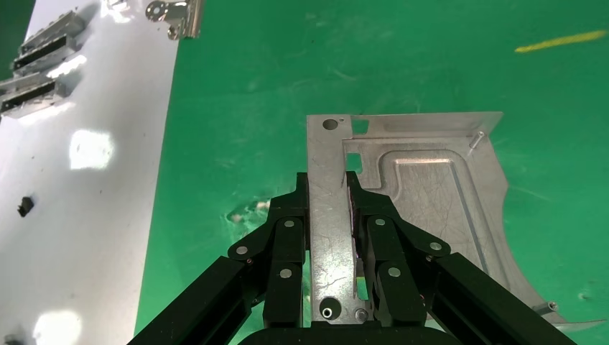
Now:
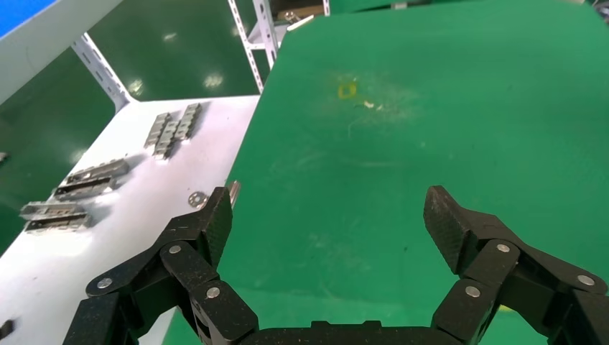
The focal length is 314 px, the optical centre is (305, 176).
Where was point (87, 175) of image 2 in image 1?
[41, 40]
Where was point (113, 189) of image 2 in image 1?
[76, 50]
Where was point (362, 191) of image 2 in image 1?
out of view
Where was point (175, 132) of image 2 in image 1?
out of view
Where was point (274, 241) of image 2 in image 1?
[263, 37]
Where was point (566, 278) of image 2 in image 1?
on the gripper
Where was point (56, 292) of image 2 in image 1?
[57, 165]
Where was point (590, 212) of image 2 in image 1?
out of view
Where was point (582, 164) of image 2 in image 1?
out of view
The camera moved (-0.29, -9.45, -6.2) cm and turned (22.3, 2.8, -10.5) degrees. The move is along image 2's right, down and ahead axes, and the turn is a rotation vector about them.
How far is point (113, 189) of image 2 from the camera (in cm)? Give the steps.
Same point in image 1: (76, 50)
Lens distortion: small
Corrected for the turn = (76, 50) rotated by (-22.3, -2.8, 10.5) degrees = (90, 138)
Disparity in y = 138 − 189 = -51 px
Pixels from centre = 138 − 176 = -38 px
Depth = (focal length × move down − pixels from centre × move ahead) ÷ disparity = (314 × (-9.45) − (-38) × (-6.2)) ÷ (-51) = (-2967.3 − 235.6) ÷ (-51) = -3202.9 ÷ (-51) = 62.8 cm
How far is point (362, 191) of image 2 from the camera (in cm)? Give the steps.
Same point in image 1: out of view, so can't triangulate
Estimated depth ≈ 41.3 cm
